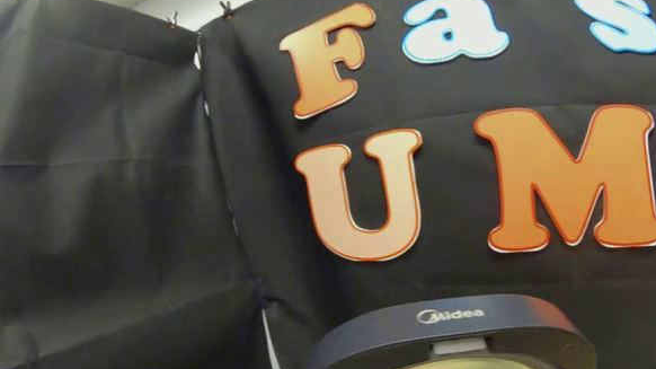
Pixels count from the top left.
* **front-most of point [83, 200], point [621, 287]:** point [621, 287]
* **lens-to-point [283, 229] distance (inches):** 40
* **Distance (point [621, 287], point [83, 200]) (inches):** 43
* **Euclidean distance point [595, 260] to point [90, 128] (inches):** 44
